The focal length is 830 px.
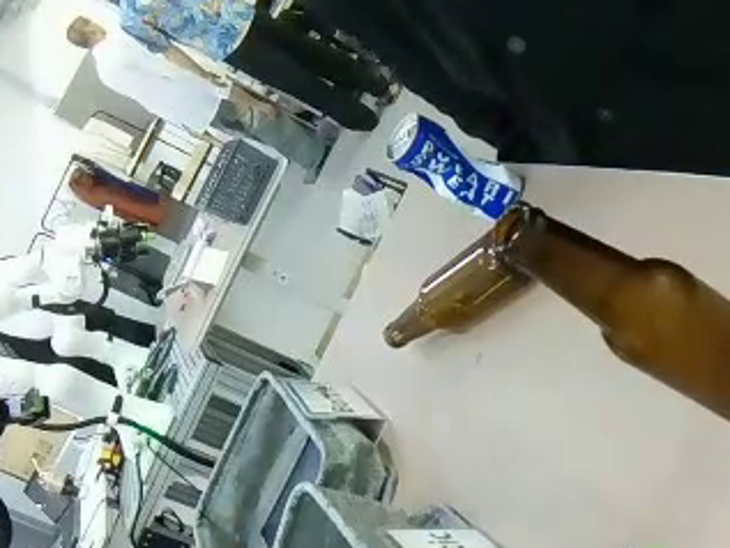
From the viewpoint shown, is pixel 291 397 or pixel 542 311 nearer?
pixel 542 311

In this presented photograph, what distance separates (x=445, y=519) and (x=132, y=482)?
6.172 ft

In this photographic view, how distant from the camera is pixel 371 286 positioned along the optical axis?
1023mm

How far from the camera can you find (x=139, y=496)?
2264mm

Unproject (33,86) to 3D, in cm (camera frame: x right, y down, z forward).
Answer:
(-232.3, -134.7, 545.1)

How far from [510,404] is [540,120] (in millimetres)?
274

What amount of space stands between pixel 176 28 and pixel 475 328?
3.733 metres

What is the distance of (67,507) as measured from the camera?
2820 mm

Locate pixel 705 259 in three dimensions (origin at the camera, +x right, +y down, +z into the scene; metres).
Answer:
(0.224, -0.012, 0.517)

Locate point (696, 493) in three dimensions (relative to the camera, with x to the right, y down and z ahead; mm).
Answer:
(189, 123, 435)

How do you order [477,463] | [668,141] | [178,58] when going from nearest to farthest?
[477,463] < [668,141] < [178,58]

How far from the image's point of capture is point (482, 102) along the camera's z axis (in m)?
0.802

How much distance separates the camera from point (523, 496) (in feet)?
1.886

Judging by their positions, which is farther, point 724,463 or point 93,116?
point 93,116

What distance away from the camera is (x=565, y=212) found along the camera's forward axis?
699 millimetres

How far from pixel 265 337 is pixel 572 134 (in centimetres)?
257.1

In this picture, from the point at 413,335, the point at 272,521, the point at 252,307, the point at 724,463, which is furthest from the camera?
the point at 252,307

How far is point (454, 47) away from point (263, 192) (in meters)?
1.690

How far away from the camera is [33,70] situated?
543.7cm

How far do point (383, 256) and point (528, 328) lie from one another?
1.275 ft

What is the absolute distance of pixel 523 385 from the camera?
0.642 metres

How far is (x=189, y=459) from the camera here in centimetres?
223.6

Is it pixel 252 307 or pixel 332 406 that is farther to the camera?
pixel 252 307
